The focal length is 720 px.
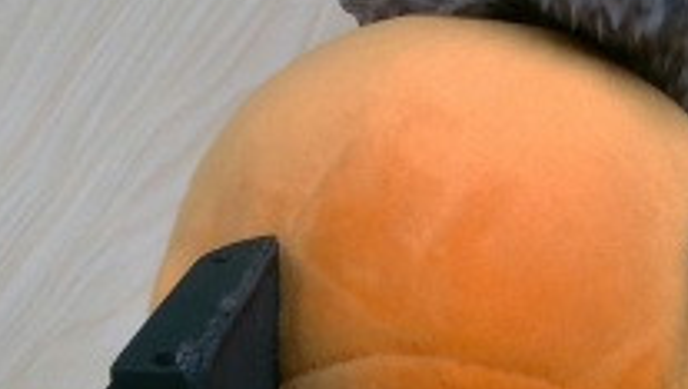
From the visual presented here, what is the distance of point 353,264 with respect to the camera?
8.9cm

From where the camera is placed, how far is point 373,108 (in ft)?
0.350

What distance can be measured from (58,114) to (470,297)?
25.8 centimetres

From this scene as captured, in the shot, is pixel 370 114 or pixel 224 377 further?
pixel 370 114

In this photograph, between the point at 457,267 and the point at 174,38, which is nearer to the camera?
the point at 457,267

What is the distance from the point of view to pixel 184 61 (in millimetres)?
317

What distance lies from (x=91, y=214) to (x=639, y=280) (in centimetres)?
21.6

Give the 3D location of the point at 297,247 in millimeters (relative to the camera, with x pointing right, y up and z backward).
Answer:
(-6, -7, -95)

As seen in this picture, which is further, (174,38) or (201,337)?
(174,38)

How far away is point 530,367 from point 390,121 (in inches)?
1.51

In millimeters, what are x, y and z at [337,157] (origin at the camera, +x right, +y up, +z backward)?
(-1, 5, -95)

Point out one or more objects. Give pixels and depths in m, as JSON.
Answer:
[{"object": "orange plush", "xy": [466, 204], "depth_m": 0.085}]

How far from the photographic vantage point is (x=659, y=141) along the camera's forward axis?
95 millimetres

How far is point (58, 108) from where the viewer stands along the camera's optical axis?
306 mm

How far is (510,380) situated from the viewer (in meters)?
0.077

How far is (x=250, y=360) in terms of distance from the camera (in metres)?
0.082

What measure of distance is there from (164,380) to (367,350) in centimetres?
2.6

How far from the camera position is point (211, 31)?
0.331m
